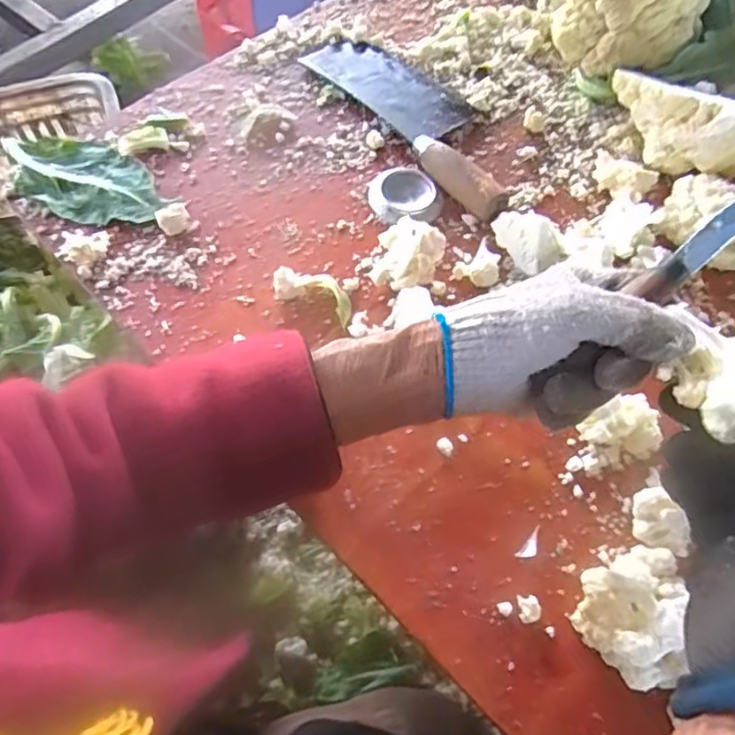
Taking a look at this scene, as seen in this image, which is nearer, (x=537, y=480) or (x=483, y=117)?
(x=537, y=480)

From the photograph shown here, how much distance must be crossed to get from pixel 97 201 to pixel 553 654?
18.55 inches

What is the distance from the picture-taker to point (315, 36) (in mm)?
611

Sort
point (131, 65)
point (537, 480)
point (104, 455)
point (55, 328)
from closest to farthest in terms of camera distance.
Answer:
point (104, 455)
point (537, 480)
point (55, 328)
point (131, 65)

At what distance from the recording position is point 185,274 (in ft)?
1.56

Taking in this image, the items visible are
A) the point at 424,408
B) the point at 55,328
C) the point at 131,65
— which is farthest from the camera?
the point at 131,65

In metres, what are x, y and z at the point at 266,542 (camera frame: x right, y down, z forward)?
(-0.122, 0.210, 0.742)

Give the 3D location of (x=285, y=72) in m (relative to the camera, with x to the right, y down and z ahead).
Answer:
(-0.079, -0.283, 0.592)

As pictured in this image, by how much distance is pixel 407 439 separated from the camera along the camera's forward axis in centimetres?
42.0

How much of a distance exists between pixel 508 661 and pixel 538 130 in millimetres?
443

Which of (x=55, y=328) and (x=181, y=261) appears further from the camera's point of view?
(x=55, y=328)

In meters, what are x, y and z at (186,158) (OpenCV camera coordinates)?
(-0.157, -0.181, 0.536)

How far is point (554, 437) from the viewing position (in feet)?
1.40

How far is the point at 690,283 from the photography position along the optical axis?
0.49 m

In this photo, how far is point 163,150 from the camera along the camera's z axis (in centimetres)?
54.1

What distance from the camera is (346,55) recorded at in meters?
0.60

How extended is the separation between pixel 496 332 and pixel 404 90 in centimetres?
35.2

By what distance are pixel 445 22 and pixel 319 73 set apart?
0.14 meters

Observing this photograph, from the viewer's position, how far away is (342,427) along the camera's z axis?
1.102 ft

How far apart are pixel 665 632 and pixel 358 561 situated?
17.6 centimetres

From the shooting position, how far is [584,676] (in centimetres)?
36.1

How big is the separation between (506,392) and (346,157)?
0.30m

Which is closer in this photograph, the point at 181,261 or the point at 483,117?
the point at 181,261
